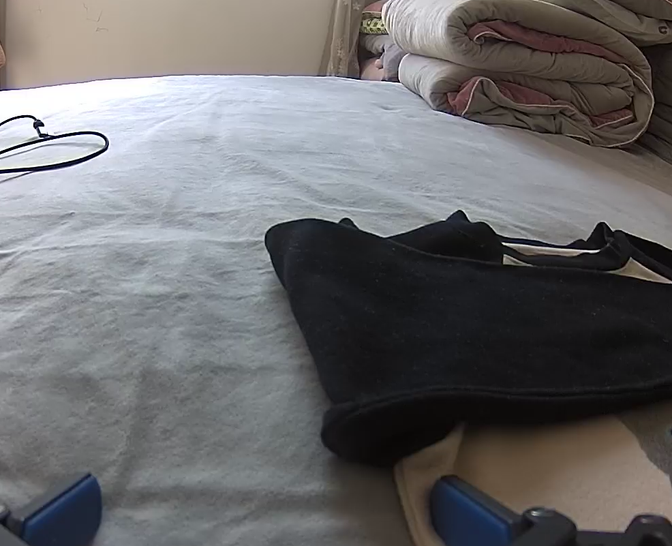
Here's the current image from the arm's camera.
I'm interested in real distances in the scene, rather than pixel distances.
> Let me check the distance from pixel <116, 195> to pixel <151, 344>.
20.5 cm.
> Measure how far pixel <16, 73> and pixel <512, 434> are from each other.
252.0 cm.
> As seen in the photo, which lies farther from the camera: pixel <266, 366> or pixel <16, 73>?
Pixel <16, 73>.
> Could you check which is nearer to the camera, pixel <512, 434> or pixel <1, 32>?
Pixel <512, 434>.
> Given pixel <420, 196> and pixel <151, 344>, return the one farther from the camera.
Pixel <420, 196>.
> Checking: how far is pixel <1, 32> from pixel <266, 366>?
245.2 cm.
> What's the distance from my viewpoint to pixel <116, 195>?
35.5 cm.
